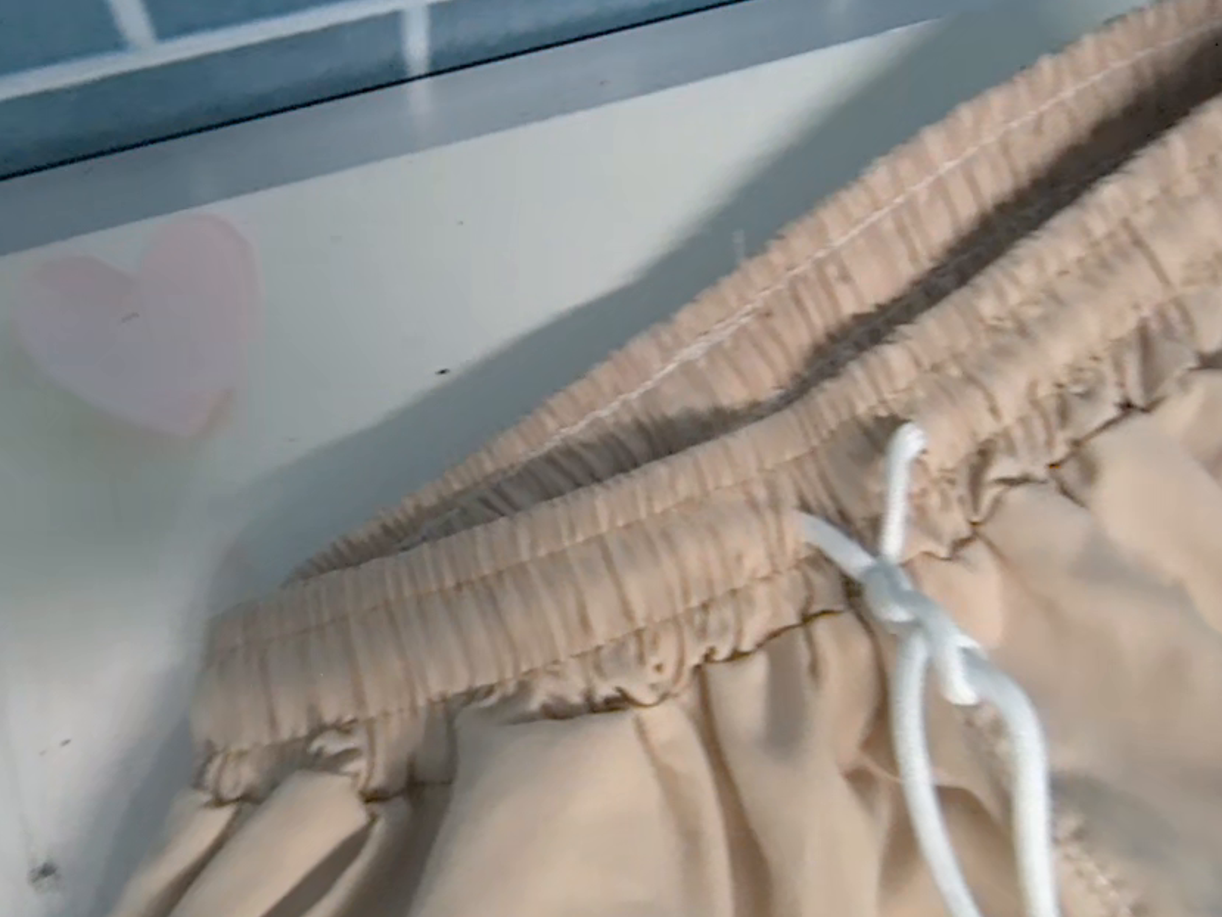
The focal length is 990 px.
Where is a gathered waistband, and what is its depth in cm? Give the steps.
Location: (994, 297)
Opposite edges: (742, 267), (939, 550)
Apparent size = sqrt((939 - 742)**2 + (550 - 267)**2) = 345 px
Real size ~ 7.6 cm
Distance = focal length * real size / apparent size = 990 * 7.6 / 345 = 21.8 cm
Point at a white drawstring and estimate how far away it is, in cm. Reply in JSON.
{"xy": [935, 646], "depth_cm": 19.3}
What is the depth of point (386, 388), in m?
0.229
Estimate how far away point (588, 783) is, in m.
0.199
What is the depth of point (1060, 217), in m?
0.227
